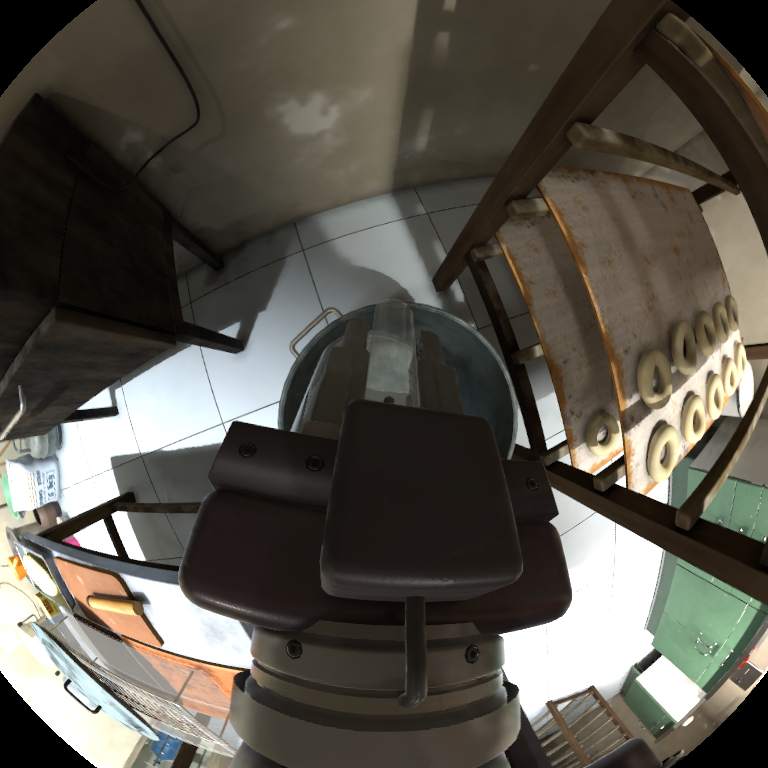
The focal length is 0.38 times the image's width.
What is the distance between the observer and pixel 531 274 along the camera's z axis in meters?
0.491

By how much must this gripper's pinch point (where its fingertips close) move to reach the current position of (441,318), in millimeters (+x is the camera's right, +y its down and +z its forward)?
(88, -84, 289)

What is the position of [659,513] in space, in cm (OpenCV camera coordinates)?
(35.3, 16.6, 22.2)

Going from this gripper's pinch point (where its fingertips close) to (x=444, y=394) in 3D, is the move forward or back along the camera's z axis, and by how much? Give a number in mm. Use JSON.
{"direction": "back", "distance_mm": 46}

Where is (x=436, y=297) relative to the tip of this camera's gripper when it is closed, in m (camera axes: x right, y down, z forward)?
(0.147, -0.226, 0.634)

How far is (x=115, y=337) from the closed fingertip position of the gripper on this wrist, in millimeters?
405

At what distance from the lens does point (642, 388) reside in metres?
0.314

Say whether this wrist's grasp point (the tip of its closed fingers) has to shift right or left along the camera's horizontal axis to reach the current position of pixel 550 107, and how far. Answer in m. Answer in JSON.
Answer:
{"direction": "right", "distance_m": 0.169}

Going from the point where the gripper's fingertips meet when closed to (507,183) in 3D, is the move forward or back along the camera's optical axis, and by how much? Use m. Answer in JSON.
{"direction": "forward", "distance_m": 0.147}

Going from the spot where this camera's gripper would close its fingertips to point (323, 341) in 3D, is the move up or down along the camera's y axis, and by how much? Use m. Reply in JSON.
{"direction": "up", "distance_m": 0.047}

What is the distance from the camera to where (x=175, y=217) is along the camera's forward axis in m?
0.495

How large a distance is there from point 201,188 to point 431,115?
56.0 cm

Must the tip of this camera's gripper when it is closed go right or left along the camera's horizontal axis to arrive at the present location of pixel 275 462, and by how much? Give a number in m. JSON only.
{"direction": "left", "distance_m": 0.030}

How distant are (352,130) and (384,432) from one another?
28.22 inches

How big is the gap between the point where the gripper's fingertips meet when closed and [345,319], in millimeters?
280

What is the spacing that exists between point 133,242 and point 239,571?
558mm

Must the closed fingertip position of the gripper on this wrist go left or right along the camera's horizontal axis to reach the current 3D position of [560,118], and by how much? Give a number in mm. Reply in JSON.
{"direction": "right", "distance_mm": 175}

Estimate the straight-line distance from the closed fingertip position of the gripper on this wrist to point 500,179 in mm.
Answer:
348

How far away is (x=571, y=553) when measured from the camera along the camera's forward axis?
823 mm

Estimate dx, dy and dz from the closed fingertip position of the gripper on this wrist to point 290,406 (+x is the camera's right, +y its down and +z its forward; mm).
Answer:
(-155, 57, 294)
